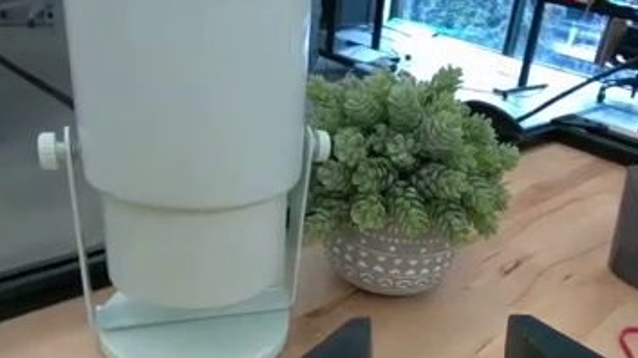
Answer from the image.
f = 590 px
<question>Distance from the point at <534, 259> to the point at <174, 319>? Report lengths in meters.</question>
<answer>around 0.281 m</answer>
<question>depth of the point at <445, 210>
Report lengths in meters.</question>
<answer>around 0.334 m</answer>
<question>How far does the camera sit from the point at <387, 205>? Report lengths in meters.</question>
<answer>around 0.338 m</answer>
